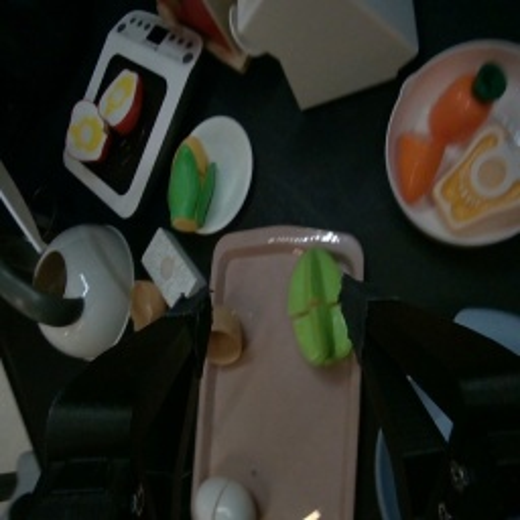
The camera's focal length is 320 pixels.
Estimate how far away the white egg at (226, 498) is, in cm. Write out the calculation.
Real size ~ 4.5 cm
Endpoints: (196, 498), (250, 498)
Apparent size = 250 - 196 = 54 px
Distance from the camera = focal length * real size / apparent size = 320 * 4.5 / 54 = 26.7 cm
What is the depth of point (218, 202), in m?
0.32
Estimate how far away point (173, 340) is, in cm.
9.6
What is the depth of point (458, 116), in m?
0.23
